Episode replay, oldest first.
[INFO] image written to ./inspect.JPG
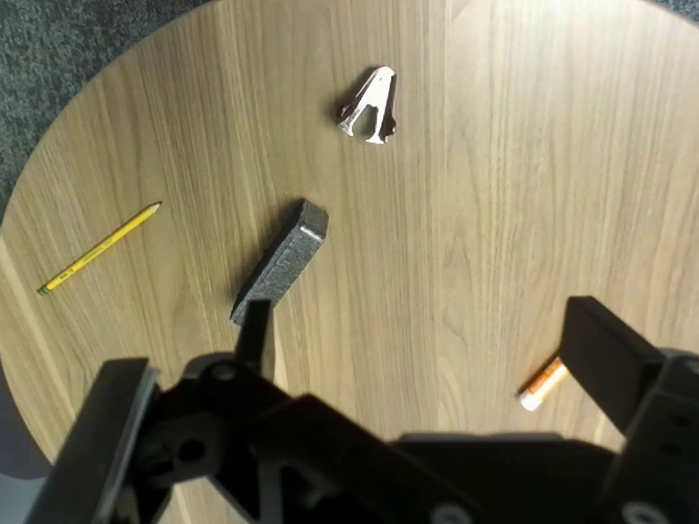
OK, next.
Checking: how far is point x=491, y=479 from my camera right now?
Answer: 8.7 cm
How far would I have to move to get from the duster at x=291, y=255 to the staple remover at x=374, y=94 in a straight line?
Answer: 14.9 cm
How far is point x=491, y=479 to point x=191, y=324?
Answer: 50.6 cm
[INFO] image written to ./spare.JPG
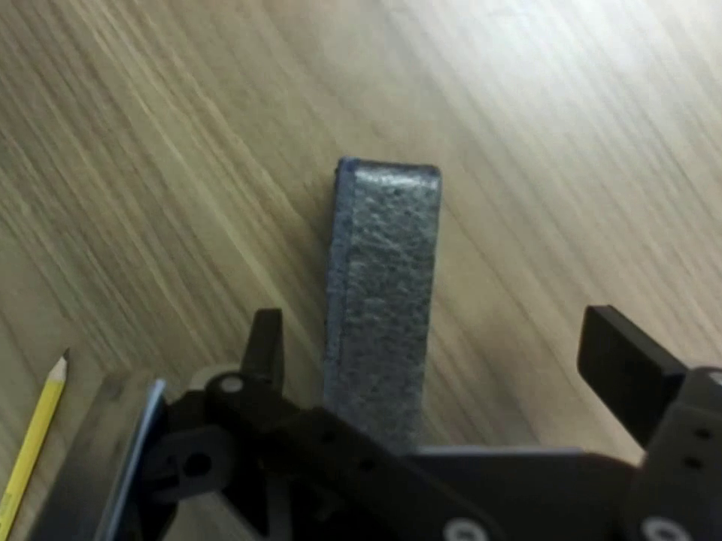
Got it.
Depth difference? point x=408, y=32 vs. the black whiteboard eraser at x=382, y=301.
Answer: 3.1 cm
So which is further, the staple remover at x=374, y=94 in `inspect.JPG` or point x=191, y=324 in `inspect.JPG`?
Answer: point x=191, y=324 in `inspect.JPG`
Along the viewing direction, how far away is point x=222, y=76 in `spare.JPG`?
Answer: 19.9 cm
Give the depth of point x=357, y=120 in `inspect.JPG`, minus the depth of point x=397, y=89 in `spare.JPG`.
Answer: 24.4 cm
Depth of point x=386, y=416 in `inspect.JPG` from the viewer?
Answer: 61.2 cm
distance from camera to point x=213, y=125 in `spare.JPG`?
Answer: 20.2 cm
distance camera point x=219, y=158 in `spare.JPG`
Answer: 20.3 cm
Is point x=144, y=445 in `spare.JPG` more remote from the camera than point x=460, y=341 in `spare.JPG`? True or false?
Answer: false
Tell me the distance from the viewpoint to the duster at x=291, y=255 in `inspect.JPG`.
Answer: 45.8 cm
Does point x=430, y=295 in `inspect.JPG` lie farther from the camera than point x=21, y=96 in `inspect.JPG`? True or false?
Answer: false
